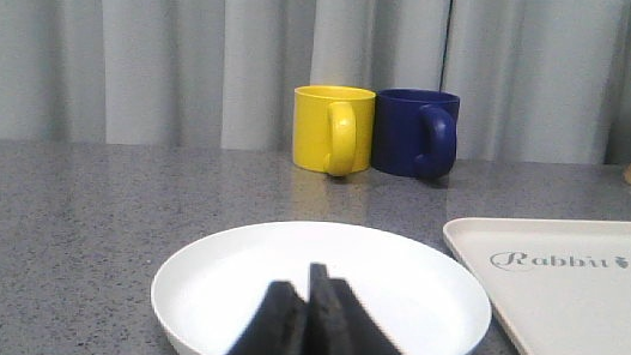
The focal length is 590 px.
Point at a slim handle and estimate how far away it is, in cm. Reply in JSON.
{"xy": [340, 162], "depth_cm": 57.3}
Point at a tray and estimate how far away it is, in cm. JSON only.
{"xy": [587, 294], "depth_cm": 36.9}
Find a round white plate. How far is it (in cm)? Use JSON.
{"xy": [428, 304], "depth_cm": 34.9}
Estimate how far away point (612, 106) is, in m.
0.69
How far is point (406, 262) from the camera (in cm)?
38.7
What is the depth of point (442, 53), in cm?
67.7
